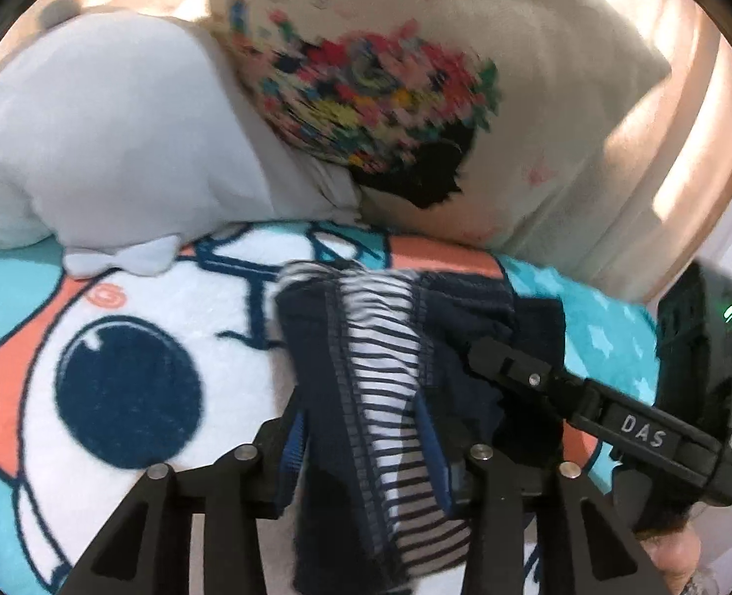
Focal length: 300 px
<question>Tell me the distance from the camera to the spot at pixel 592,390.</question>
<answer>The camera depth at the spot at pixel 592,390 is 8.8 cm.</answer>
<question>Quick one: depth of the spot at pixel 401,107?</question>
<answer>The camera sees the spot at pixel 401,107 at a depth of 16.4 cm.</answer>
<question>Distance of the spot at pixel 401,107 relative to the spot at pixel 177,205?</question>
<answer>As the crow flies, the spot at pixel 177,205 to the spot at pixel 401,107 is 15.9 cm.</answer>
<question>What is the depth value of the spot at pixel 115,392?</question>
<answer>The spot at pixel 115,392 is at a depth of 11.6 cm.</answer>
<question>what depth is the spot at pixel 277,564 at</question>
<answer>The spot at pixel 277,564 sits 9.0 cm from the camera.</answer>
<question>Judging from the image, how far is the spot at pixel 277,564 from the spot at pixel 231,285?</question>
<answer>Taking depth into account, the spot at pixel 277,564 and the spot at pixel 231,285 are 16.8 cm apart.</answer>
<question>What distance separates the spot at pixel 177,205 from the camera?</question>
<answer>The z-distance from the camera to the spot at pixel 177,205 is 17.0 cm.</answer>
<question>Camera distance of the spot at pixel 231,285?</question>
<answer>From the lens, the spot at pixel 231,285 is about 19.1 cm away.</answer>
